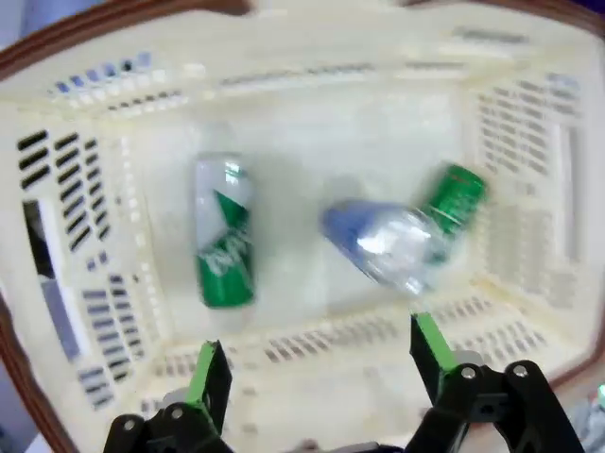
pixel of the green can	226,236
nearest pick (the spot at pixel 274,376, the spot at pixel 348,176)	The spot at pixel 274,376
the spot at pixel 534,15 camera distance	12 centimeters
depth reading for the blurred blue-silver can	20 centimeters
